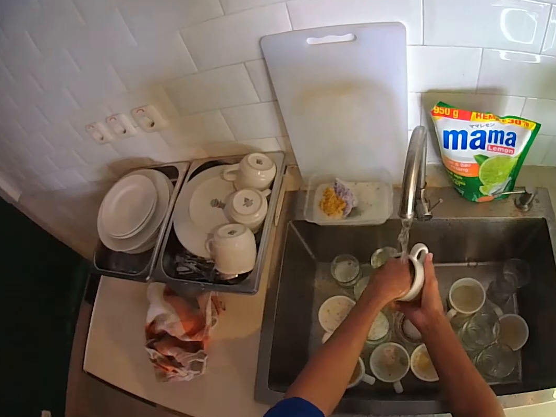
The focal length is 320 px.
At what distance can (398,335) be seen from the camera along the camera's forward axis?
2.226 feet

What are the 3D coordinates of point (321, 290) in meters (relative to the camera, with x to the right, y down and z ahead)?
(0.108, 0.210, 0.807)

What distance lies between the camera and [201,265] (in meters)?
0.671

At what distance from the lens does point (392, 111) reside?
0.521 metres

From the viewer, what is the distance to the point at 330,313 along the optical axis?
0.673 m

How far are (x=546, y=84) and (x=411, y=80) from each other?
252 mm

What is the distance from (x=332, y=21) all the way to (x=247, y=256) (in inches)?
16.67

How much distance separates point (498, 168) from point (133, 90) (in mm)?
760

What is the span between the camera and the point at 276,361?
57.2 cm

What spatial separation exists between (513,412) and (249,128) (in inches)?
29.85

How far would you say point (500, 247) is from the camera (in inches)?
26.34

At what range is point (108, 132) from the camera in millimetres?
765

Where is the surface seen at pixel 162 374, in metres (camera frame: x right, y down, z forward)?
(-0.268, 0.339, 0.590)

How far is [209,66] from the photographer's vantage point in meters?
0.545

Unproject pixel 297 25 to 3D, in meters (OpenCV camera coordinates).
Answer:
(0.015, -0.284, 0.444)

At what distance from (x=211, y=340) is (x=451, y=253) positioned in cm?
71.8

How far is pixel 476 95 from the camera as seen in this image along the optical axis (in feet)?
1.511
